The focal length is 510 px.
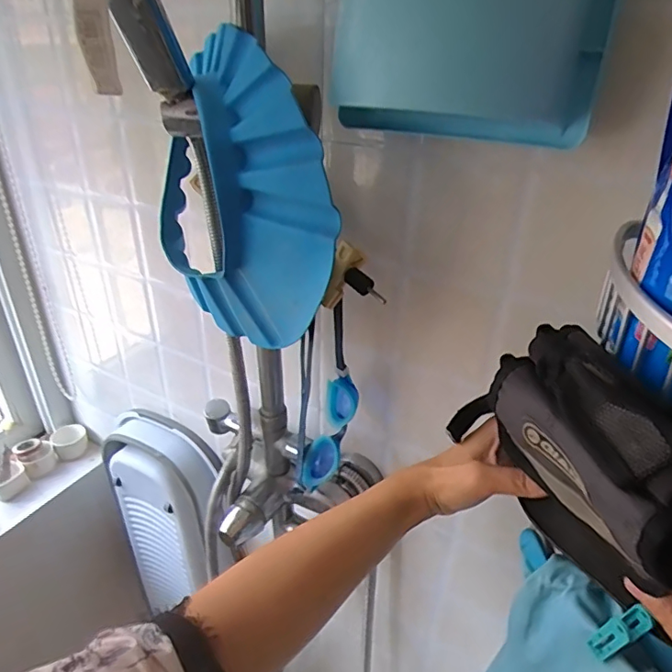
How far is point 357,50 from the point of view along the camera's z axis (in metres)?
0.315

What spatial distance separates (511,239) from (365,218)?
123mm

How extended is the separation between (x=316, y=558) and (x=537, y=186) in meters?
0.315

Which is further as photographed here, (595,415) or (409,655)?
(409,655)

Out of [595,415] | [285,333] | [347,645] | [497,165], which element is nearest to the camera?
[595,415]

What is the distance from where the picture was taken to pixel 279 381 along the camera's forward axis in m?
0.517

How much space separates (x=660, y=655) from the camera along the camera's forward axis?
30.8 cm

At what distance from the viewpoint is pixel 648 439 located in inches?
9.01

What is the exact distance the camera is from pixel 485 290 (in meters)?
0.431

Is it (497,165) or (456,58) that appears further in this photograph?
(497,165)

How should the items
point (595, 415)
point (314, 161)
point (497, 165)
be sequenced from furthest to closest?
point (497, 165)
point (314, 161)
point (595, 415)

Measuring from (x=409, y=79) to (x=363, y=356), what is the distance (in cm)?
26.7

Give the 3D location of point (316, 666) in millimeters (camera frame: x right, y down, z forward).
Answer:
(-33, 555, 864)

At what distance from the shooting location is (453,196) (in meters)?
0.406

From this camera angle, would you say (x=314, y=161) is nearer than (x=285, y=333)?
Yes

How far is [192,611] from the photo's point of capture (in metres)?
0.351

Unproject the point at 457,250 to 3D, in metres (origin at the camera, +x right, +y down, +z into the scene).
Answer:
(0.102, -0.072, 0.432)

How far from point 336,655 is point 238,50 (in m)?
0.878

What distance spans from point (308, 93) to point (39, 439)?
78.8cm

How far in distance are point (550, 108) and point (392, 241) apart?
0.538 feet

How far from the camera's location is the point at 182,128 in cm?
36.8

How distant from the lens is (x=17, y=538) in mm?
776

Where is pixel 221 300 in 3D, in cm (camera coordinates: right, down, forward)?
(-10.2, -3.2, 45.8)
